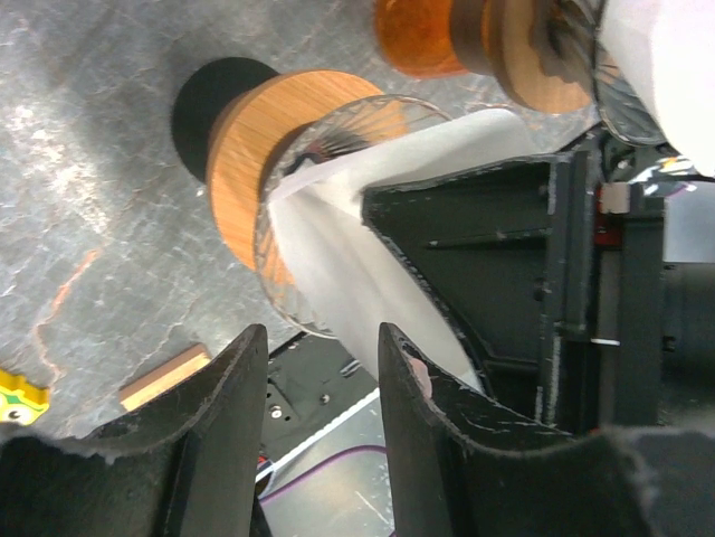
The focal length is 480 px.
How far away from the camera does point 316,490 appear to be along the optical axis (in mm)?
544

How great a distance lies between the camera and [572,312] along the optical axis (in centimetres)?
13.0

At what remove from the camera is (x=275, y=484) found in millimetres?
507

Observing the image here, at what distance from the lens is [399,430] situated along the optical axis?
9.8cm

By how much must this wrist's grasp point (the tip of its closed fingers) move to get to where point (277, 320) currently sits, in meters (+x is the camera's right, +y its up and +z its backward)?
(-0.059, -0.027, -0.272)

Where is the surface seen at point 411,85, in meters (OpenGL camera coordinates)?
(0.042, 0.144, -0.383)

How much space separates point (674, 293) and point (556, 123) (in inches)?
14.73

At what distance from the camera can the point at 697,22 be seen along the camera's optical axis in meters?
0.169

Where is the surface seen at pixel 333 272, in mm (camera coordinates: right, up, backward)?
(-9, -1, -175)

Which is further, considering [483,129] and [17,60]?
[17,60]

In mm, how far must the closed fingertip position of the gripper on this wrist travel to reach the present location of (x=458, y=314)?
47

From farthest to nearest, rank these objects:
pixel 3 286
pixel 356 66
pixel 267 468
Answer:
pixel 267 468 > pixel 356 66 > pixel 3 286

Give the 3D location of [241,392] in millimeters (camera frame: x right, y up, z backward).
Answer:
(-24, -25, -98)

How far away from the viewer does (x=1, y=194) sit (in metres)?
0.281

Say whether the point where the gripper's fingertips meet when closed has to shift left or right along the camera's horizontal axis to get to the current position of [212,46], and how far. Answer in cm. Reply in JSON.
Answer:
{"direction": "left", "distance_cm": 8.1}

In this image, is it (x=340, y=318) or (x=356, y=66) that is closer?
(x=340, y=318)

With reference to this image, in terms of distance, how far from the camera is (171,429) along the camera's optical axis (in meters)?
0.070

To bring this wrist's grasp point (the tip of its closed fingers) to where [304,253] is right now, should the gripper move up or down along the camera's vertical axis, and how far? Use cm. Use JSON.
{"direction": "up", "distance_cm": 2.4}

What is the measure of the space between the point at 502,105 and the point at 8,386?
0.449 metres

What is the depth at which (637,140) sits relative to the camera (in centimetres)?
22.7

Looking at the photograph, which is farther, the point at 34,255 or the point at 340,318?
the point at 34,255

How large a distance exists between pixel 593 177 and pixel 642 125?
0.347 ft

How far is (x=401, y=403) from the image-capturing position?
94mm

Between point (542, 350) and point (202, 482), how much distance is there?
0.324ft

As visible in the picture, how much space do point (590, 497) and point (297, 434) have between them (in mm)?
486

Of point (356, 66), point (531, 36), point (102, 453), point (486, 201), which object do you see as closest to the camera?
point (102, 453)

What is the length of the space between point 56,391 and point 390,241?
31.2cm
